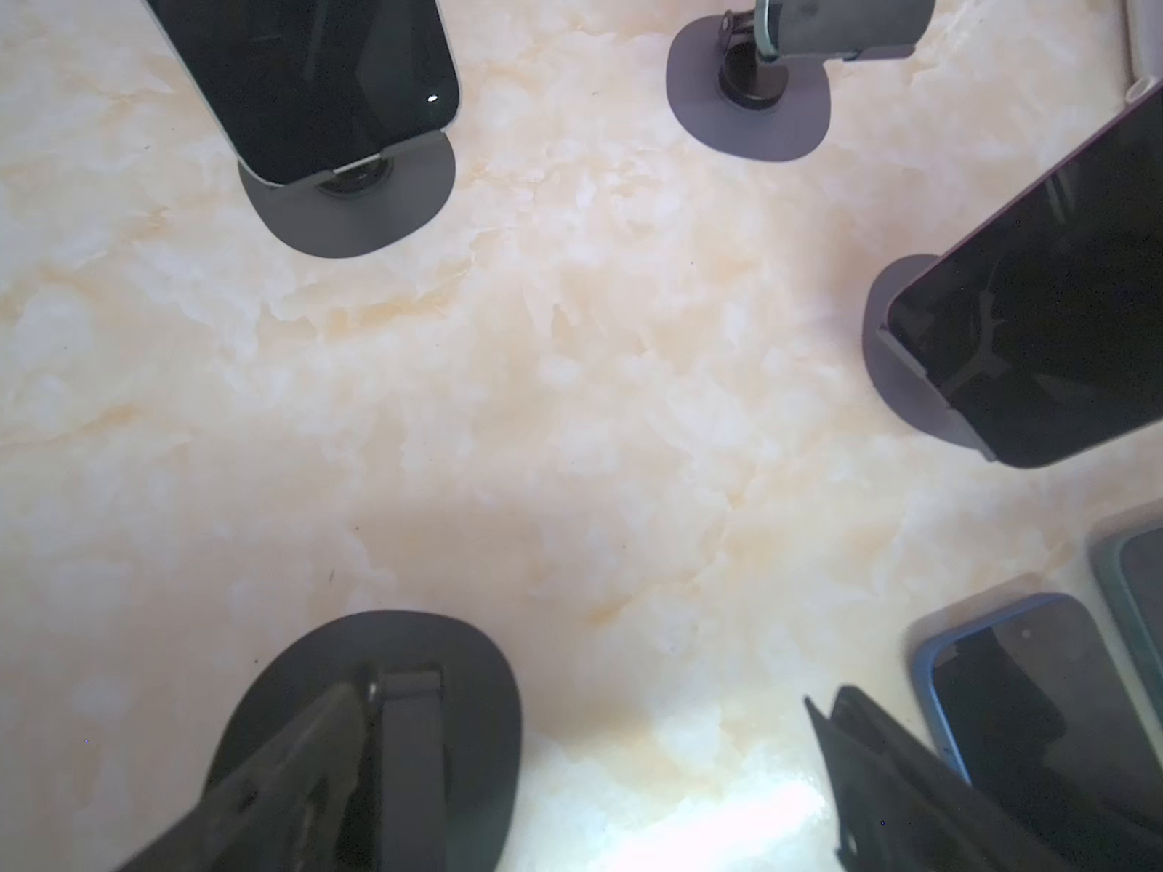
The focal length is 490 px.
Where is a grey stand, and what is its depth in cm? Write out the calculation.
Pixel: (329, 222)
Edge pixels: (260, 217), (453, 185)
Size in the image = √((453 − 260)² + (217 − 185)²) = 196 px
True size ≈ 7.7 cm
Distance = focal length × true size ÷ size in the image = 490 × 7.7 ÷ 196 = 19.2 cm
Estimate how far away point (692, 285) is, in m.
0.21
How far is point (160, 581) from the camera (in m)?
0.16
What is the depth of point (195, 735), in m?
0.15
